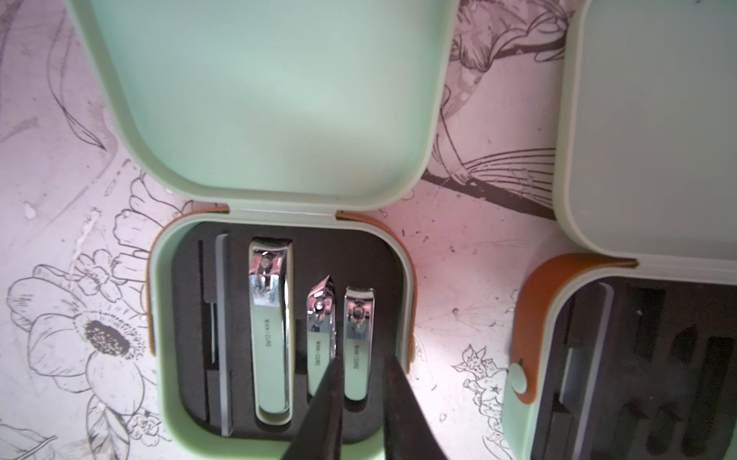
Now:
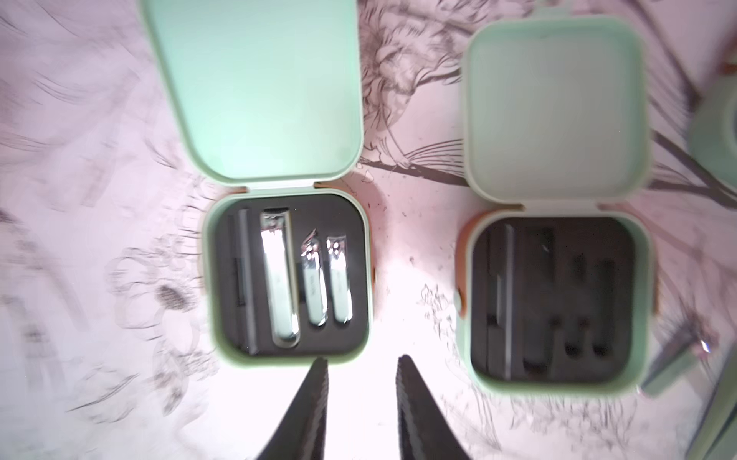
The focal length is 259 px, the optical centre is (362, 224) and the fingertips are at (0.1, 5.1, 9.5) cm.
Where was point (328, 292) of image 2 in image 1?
[339, 363]
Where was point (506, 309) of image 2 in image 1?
[584, 391]
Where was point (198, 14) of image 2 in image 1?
out of view
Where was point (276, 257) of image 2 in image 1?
[269, 312]
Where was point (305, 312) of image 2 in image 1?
[304, 385]
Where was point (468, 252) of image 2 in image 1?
[550, 319]
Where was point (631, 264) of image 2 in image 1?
out of view
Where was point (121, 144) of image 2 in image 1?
[9, 99]
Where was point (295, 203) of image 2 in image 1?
[302, 235]
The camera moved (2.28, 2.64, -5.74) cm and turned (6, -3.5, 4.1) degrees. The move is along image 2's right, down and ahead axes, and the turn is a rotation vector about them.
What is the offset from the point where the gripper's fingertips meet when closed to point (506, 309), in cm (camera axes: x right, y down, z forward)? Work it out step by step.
Match in image 1: (584, 391)
Lens distortion: small
Without the rotation = (584, 391) rotated by (-6, 3.5, -4.1) degrees = (647, 425)
Disparity in x = 647 - 506 = 141 px
Pixels from centre = 647 - 362 = 285 px
Depth = (focal length * move right - pixels from centre * move ahead) / disparity = (259 * 2.28 - 285 * (-5.74)) / 141 = (590.52 - (-1635.9)) / 141 = 2226.42 / 141 = 15.8 cm
Right of the camera ~ 8.8 cm
Down from the camera ~ 4.8 cm
Offset = (right, down, depth) - fingertips = (8.8, 4.8, 15.8) - (0.1, 5.1, 9.5) = (8.7, -0.3, 6.3) cm
Would closing now pinch that exact spot? no
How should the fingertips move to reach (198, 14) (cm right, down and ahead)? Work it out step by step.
Match in image 1: out of view, so can't triangulate
Estimated depth ~ 12.7 cm
Right of the camera ~ -8.1 cm
Down from the camera ~ -9.7 cm
Offset = (right, down, depth) - fingertips = (-8.1, -9.7, 12.7) - (0.1, 5.1, 9.5) = (-8.2, -14.8, 3.2) cm
Would closing now pinch that exact spot? no
